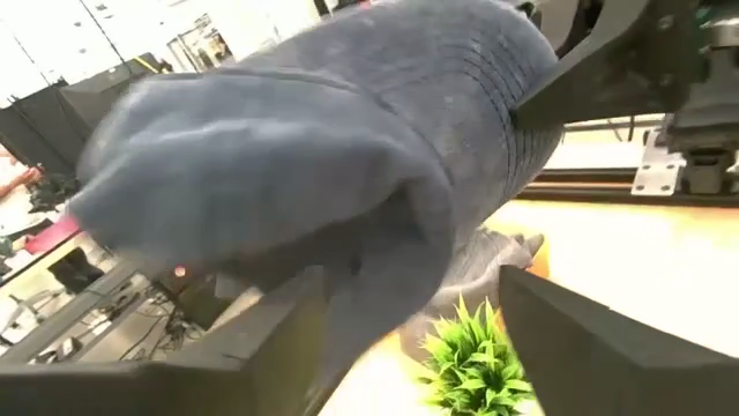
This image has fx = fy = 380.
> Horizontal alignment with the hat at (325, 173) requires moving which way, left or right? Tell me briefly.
Left, judging by the image.
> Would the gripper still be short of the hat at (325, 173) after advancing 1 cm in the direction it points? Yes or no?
Yes.
